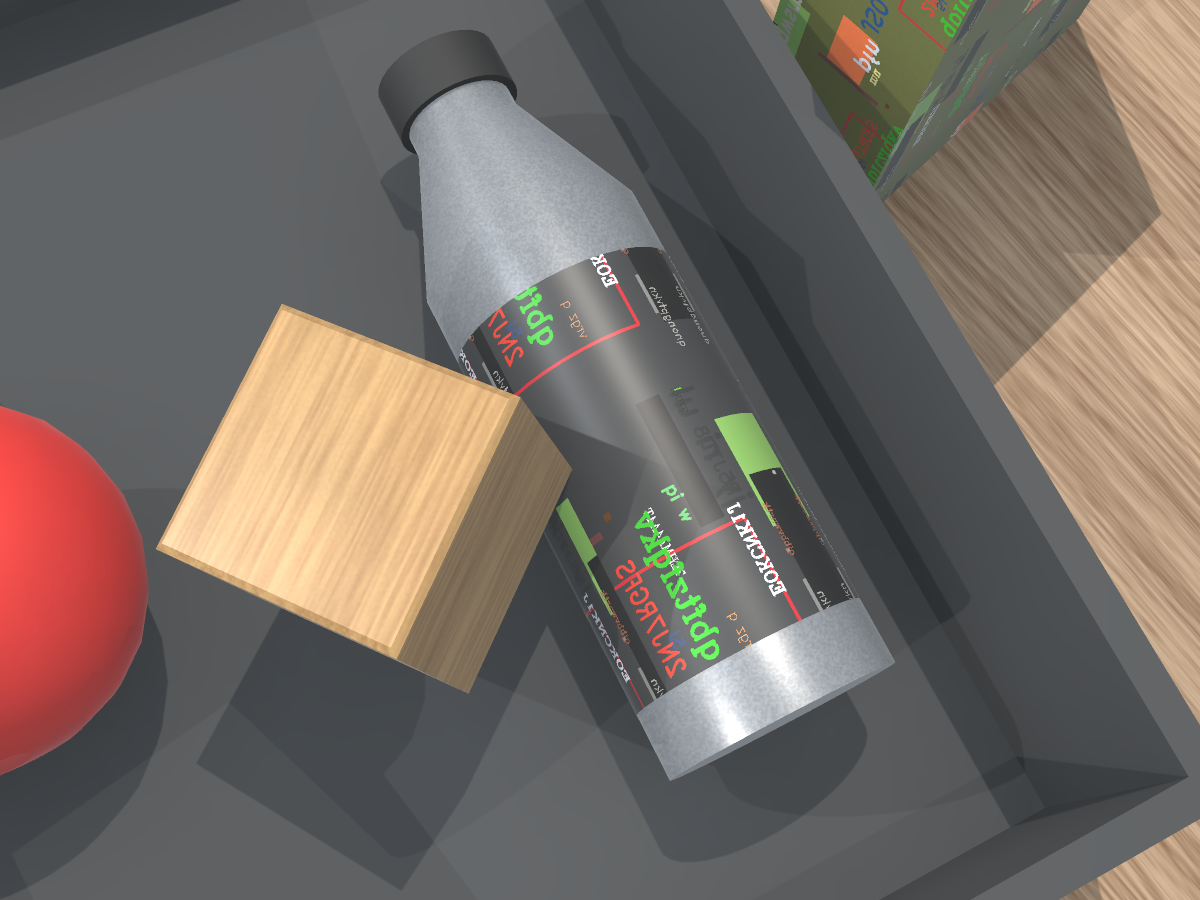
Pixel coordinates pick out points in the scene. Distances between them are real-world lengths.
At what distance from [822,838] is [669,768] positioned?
0.050 meters

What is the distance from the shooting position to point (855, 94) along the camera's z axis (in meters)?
0.335

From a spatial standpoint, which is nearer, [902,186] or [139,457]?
[139,457]

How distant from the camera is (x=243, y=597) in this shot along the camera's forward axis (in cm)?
33.8

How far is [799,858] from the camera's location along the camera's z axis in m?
0.330

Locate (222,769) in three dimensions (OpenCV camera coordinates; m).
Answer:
(-0.083, 0.070, 0.327)

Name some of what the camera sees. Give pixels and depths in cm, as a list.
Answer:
- bottle [629, 419]: 30.3 cm

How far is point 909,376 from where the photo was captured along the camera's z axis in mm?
307

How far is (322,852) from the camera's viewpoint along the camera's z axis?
1.059 feet

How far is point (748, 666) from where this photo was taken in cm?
28.9

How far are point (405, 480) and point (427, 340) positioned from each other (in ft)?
0.352

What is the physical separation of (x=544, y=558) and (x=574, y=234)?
7.8 centimetres

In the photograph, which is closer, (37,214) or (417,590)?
(417,590)

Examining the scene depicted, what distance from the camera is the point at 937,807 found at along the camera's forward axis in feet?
1.103

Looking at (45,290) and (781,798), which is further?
(45,290)

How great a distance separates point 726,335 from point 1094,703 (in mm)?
127

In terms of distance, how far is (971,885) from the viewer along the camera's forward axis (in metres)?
0.277

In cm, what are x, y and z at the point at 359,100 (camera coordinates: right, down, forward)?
(-6.1, -8.9, 38.0)
